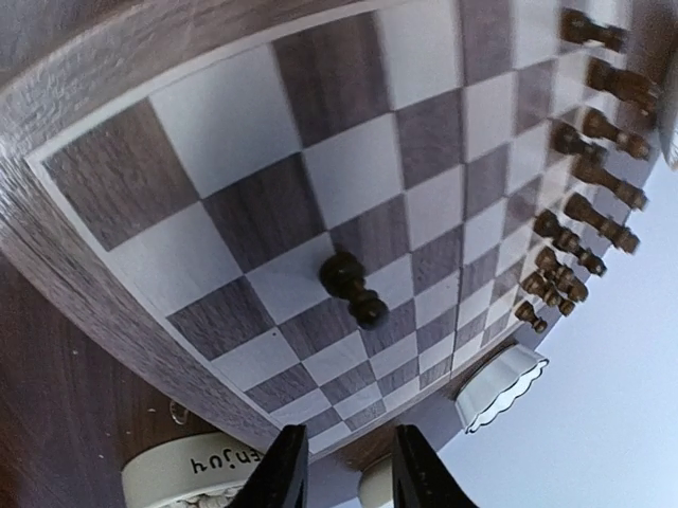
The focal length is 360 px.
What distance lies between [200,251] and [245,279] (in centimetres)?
1.9

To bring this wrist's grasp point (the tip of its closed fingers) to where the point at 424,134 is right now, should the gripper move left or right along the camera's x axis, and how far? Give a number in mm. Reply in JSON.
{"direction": "right", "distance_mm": 24}

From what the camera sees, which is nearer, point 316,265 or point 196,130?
point 196,130

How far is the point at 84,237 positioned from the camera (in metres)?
0.076

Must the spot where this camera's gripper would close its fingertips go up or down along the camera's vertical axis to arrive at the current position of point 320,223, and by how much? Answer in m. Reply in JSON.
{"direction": "up", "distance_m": 0.063}

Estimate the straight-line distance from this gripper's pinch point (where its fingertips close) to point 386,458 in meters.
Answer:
0.404

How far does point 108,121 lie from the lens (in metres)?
0.064

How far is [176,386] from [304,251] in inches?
2.99

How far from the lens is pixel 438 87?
0.332ft

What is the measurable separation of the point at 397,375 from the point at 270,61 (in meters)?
0.189

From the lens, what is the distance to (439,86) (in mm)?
101

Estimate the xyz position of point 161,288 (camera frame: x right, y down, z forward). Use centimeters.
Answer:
(-5.4, 1.1, 9.7)

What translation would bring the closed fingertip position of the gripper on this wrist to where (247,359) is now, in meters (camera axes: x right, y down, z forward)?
(-0.040, -0.012, 0.043)

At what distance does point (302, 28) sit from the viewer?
0.073 m

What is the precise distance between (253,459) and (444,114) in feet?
0.725

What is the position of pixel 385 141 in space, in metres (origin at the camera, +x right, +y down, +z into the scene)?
(0.012, -0.033, 0.105)

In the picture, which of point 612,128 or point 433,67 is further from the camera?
point 612,128

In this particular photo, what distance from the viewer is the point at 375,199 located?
117 millimetres

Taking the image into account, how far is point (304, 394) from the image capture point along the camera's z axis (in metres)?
0.172

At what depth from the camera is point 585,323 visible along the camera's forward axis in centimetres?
47.3

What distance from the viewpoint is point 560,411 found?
490mm

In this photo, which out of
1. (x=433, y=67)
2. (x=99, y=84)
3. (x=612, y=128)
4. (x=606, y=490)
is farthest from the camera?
(x=606, y=490)

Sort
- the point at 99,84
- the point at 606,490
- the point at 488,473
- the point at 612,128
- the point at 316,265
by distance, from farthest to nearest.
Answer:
the point at 488,473, the point at 606,490, the point at 612,128, the point at 316,265, the point at 99,84

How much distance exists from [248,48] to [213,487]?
0.215m

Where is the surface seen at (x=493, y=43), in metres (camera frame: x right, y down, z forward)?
(0.050, -0.070, 0.100)

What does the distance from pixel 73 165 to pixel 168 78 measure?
1.18 inches

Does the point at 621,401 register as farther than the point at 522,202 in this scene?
Yes
